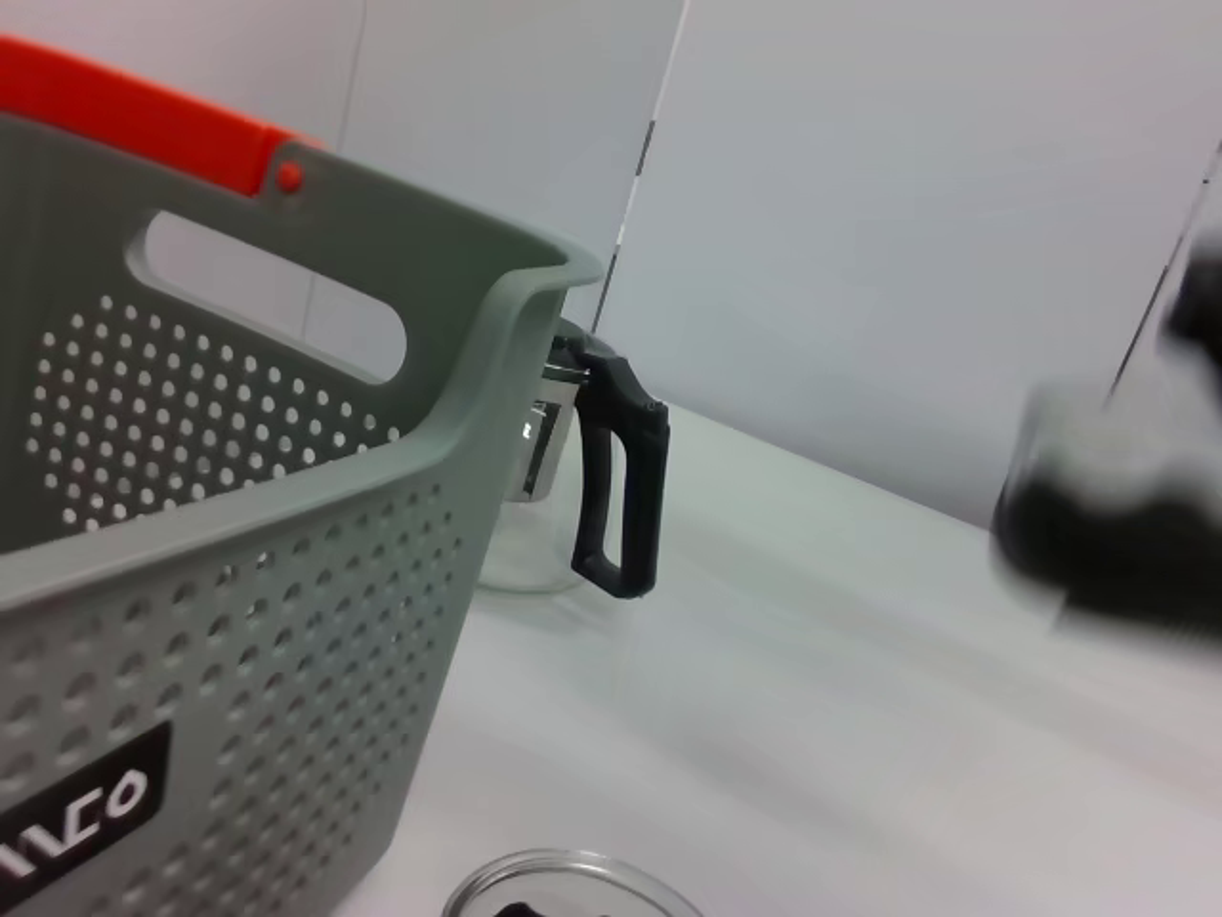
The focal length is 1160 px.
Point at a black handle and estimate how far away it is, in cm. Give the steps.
Position in the image: (613, 402)
Endpoints: (619, 597), (621, 358)
Size in the image = sqrt((621 - 619)^2 + (597 - 358)^2) = 239 px
True size ≈ 11.0 cm
Distance = focal length * true size / size in the image = 1160 * 11.0 / 239 = 53.4 cm
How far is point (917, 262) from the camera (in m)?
0.860
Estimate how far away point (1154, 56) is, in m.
0.775
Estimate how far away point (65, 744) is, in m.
0.188
